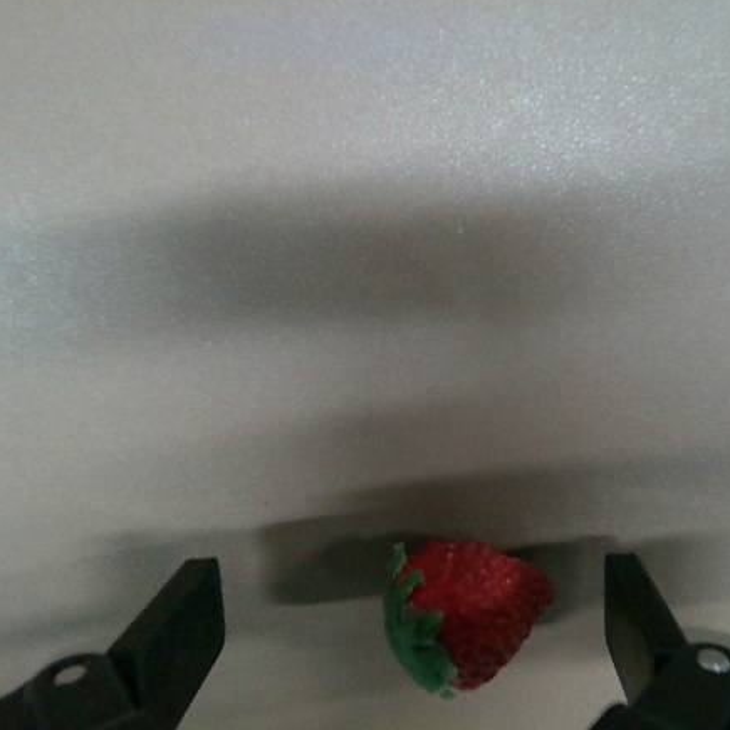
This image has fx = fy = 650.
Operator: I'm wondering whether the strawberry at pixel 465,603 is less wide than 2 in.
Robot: yep
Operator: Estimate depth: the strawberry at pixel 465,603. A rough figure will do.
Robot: Looks like 5 in.
